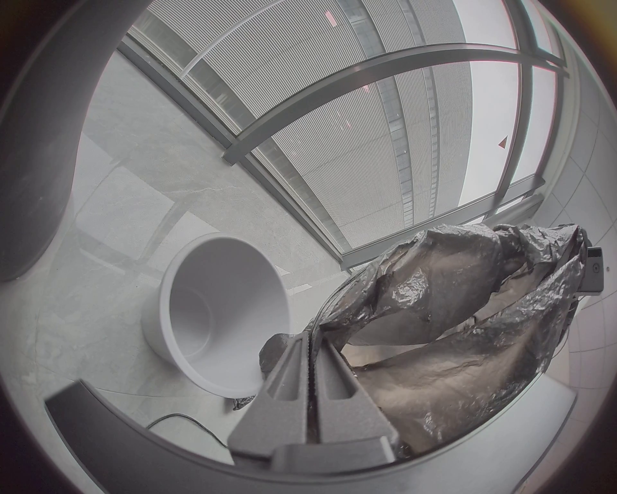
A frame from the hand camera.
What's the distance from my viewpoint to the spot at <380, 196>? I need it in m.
1.048
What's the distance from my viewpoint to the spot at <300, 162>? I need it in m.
0.793
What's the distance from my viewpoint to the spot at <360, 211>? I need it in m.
1.147
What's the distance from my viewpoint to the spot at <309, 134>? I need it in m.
0.675
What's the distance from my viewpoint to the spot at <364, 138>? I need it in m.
0.706
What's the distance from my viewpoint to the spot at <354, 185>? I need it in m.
0.950
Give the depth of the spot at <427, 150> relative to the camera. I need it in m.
0.760
